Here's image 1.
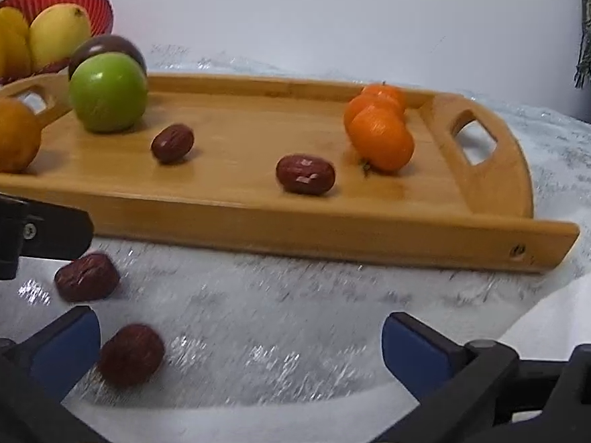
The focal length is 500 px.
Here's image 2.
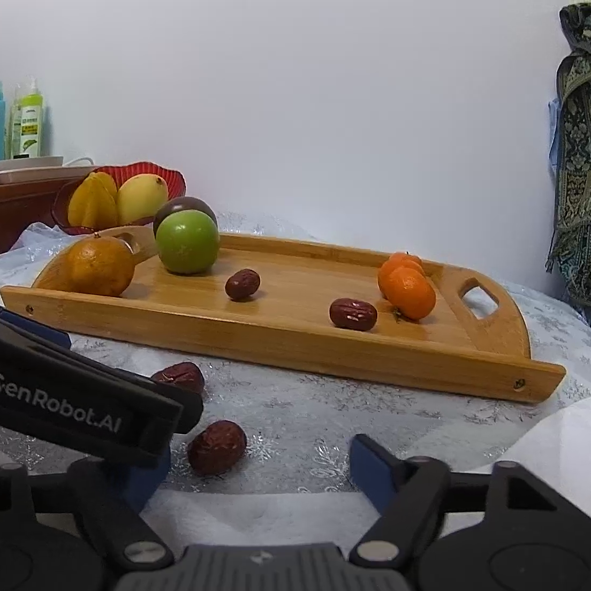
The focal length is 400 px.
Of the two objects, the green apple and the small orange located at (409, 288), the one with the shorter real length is the small orange.
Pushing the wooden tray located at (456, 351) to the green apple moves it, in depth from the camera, farther
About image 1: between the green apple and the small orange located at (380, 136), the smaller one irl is the small orange.
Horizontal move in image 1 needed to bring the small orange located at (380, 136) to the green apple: left.
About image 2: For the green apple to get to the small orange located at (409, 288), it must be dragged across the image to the right.
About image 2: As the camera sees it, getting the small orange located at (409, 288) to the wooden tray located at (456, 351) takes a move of 0.0 centimetres to the right, 4.4 centimetres down and 7.5 centimetres back.
